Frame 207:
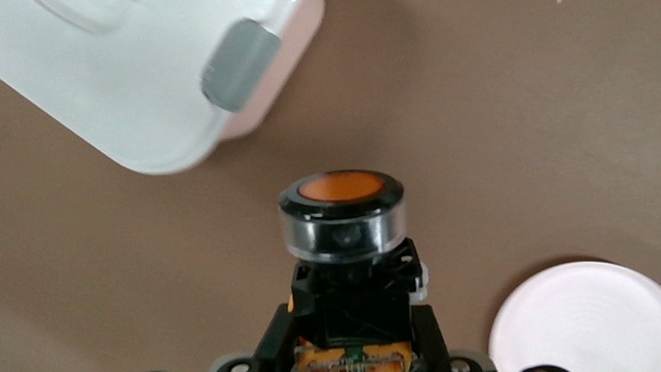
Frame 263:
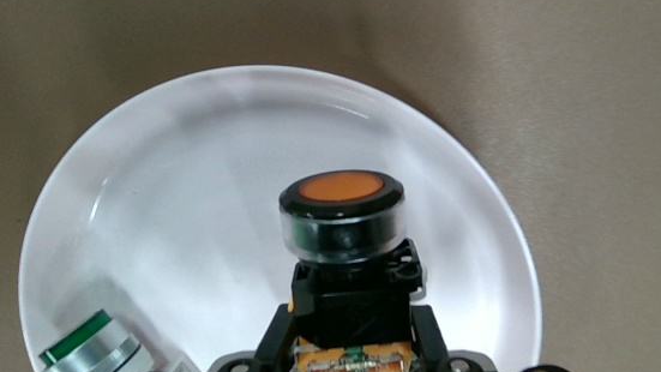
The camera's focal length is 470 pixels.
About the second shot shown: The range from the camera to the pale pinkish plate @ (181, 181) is 169 millimetres.
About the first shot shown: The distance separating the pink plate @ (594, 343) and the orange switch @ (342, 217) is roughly 432 millimetres.
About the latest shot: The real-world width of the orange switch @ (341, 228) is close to 33 millimetres.
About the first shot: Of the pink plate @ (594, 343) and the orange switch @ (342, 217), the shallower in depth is the orange switch.
